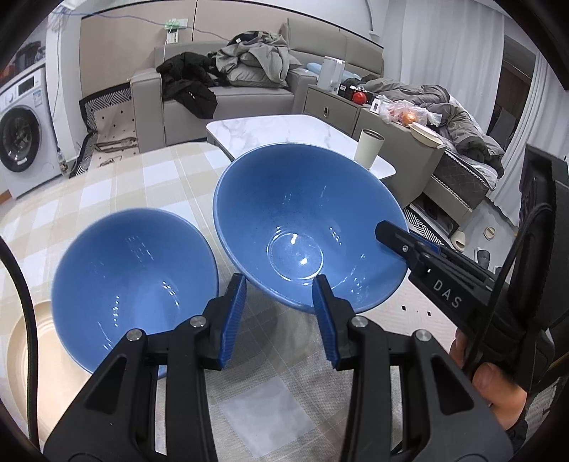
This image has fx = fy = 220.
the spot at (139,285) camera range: 9.3 inches
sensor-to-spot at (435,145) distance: 39.7 inches
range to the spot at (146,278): 9.5 inches
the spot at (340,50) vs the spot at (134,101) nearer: the spot at (134,101)
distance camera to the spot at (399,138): 45.6 inches
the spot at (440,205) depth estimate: 57.3 inches
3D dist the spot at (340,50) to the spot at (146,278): 136.6 inches
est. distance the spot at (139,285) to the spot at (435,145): 59.2 inches
